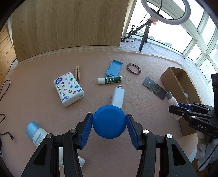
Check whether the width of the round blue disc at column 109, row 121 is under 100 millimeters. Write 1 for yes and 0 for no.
1

